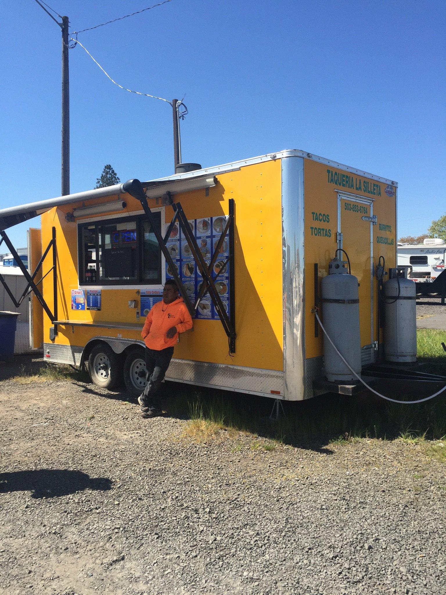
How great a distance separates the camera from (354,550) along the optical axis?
3.04m

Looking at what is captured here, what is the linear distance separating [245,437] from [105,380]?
290cm

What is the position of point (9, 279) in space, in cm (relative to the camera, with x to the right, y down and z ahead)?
(-515, -42, 1198)

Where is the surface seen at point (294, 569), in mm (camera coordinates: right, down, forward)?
(415, 1570, 2865)

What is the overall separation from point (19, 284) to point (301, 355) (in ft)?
30.5

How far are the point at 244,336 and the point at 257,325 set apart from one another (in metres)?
0.22

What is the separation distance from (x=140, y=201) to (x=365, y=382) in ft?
10.2

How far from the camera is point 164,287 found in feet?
19.4

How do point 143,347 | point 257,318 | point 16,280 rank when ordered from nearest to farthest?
point 257,318 < point 143,347 < point 16,280

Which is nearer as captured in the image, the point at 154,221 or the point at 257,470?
the point at 257,470

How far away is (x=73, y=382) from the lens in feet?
26.1

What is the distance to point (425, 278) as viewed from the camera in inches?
974

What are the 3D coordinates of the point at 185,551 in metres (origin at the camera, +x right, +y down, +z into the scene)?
(-0.24, 1.58, 3.09)

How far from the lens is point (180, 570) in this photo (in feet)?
9.50

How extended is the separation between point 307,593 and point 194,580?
2.06ft

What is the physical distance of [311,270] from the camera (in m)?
5.03

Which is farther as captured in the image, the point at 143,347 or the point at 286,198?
the point at 143,347

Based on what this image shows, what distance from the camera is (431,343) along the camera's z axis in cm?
998

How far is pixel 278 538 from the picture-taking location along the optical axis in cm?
322

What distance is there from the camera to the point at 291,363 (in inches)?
191

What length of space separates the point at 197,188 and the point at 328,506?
3.65 metres

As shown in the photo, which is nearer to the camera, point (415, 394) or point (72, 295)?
point (415, 394)

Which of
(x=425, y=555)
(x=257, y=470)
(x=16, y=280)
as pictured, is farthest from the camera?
(x=16, y=280)
